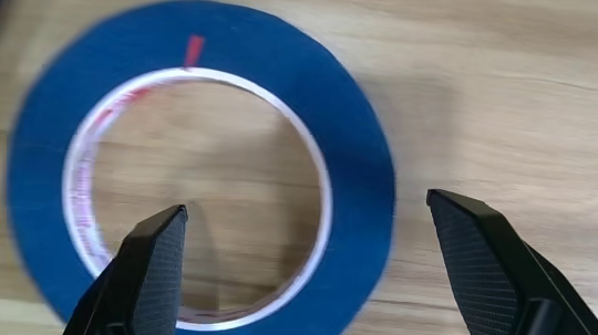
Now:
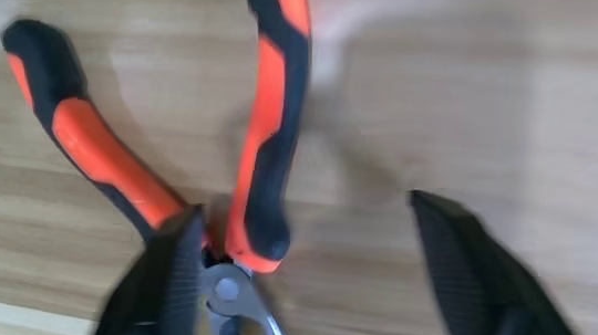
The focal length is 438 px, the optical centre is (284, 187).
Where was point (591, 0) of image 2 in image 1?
out of view
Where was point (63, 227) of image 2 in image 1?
out of view
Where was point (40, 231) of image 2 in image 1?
out of view
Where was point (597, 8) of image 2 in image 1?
out of view
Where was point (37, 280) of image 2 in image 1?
out of view
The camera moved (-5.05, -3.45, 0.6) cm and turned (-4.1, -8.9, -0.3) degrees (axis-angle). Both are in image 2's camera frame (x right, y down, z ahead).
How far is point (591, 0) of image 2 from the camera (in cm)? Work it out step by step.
Same point in image 1: out of view, so can't triangulate
Estimated depth ≈ 12.1 cm
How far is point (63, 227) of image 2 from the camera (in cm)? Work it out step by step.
Same point in image 1: out of view, so can't triangulate
Estimated depth ≈ 17.3 cm
